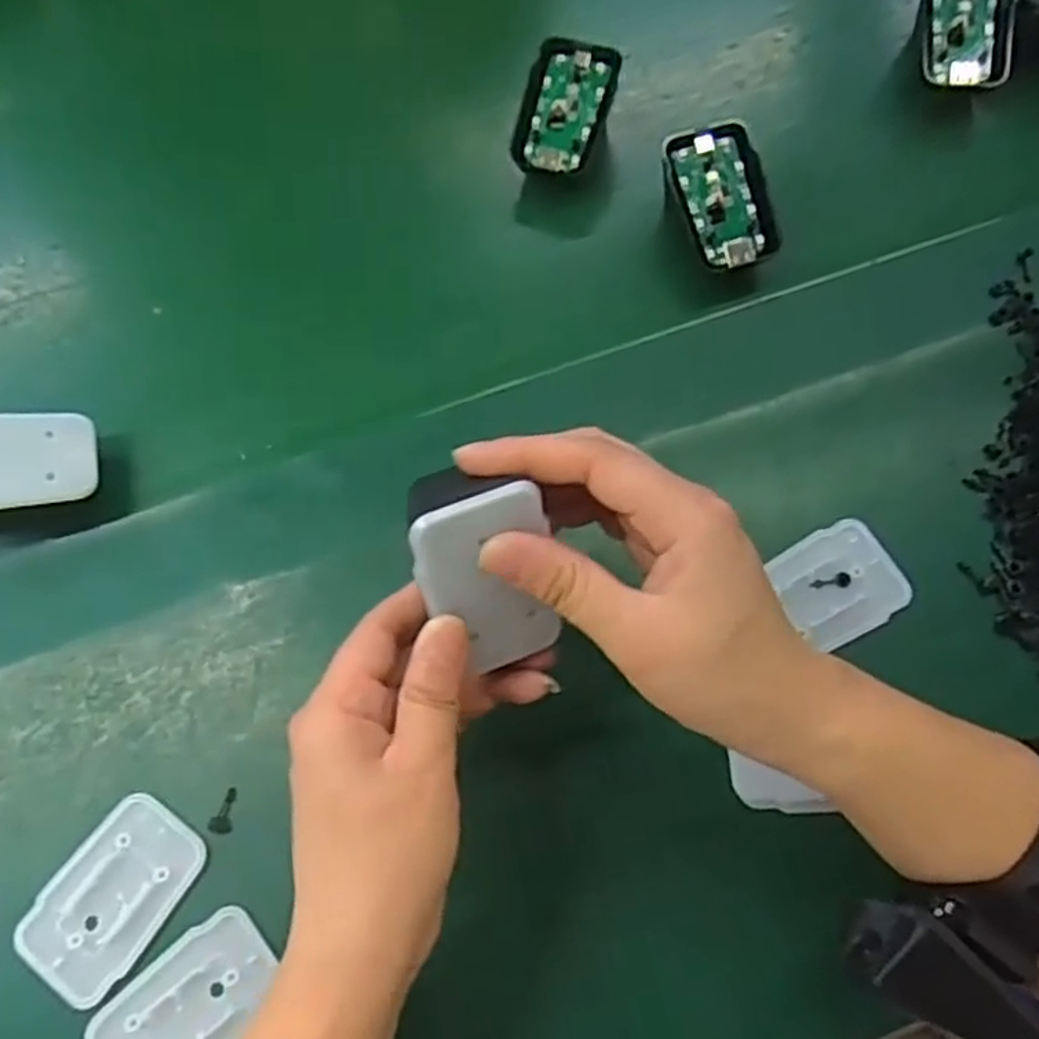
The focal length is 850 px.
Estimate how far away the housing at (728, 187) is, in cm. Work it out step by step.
Edge pixels: (701, 129), (737, 270)
Physical size ~ 7.1 cm
Size in pixels = sqrt((737 - 701)**2 + (270 - 129)**2) = 146 px
Distance from the camera = focal length * physical size / size in pixels = 850 * 7.1 / 146 = 41.3 cm
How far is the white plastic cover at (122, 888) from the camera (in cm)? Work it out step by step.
Edge pixels: (181, 819), (42, 980)
Physical size ~ 8.1 cm
Size in pixels = sqrt((181 - 42)**2 + (980 - 819)**2) = 213 px
Distance from the camera = focal length * physical size / size in pixels = 850 * 8.1 / 213 = 32.3 cm
